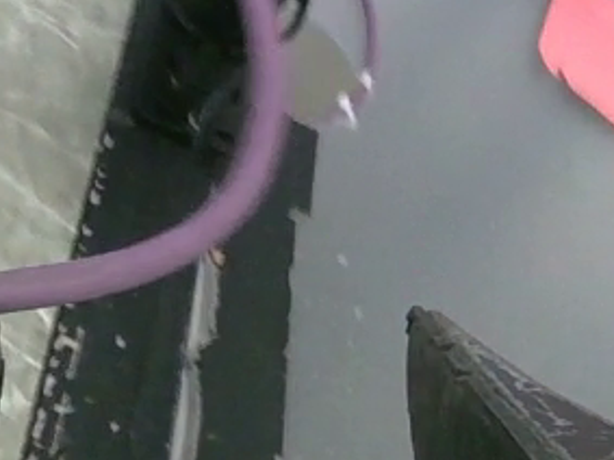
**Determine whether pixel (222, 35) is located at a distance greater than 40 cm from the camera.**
Yep.

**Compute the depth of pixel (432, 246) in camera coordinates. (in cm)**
57.1 cm.

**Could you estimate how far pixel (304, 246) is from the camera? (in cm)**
51.7 cm.

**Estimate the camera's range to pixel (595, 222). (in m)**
0.674 m.

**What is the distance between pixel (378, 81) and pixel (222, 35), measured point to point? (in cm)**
13.8 cm.

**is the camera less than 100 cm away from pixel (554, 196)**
Yep.

